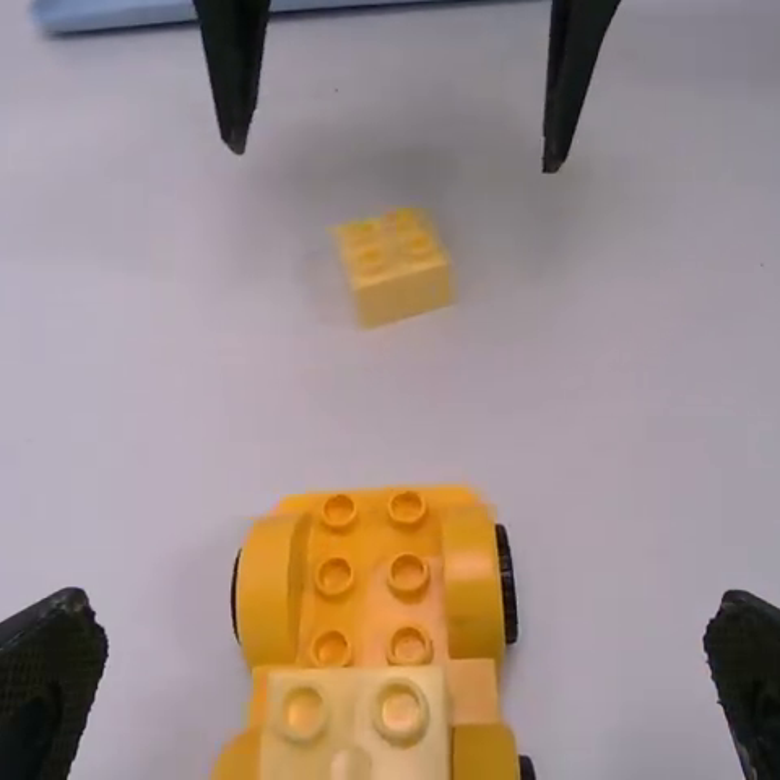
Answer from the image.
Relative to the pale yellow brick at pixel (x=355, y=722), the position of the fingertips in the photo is higher.
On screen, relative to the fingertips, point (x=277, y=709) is lower.
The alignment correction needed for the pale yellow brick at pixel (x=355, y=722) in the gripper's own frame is 0.008 m left and 0.024 m down.
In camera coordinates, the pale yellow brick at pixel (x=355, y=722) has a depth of 0.107 m.
